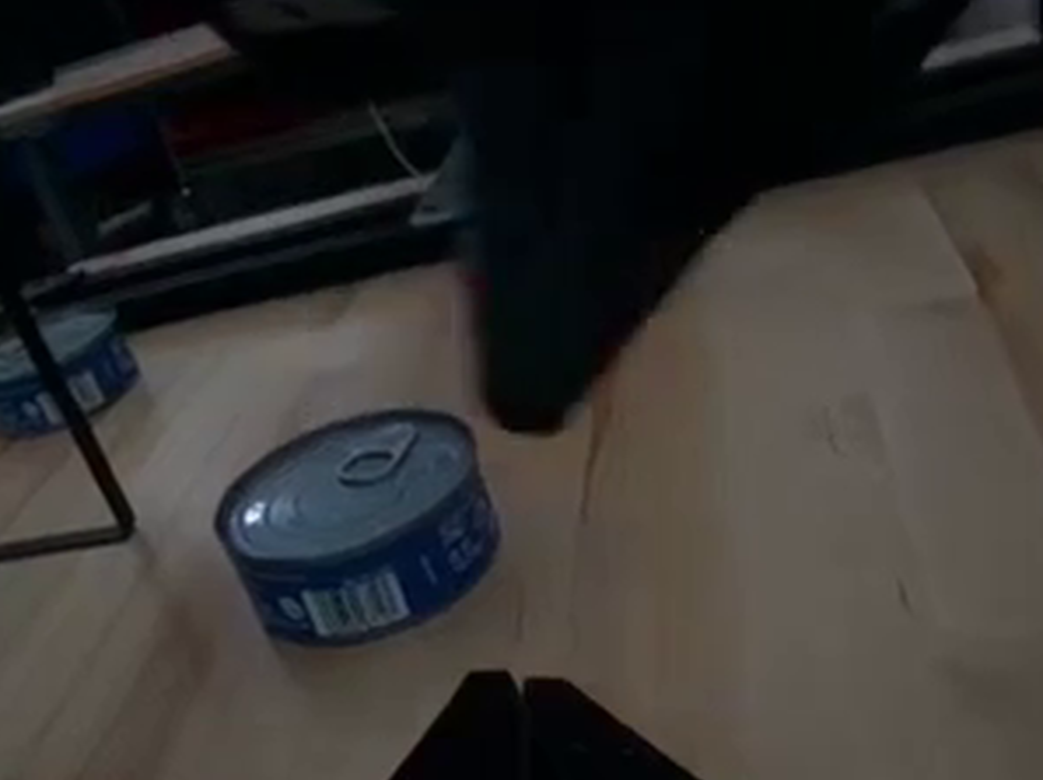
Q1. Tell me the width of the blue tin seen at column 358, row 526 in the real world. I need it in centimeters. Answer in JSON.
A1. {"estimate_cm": 7.7}

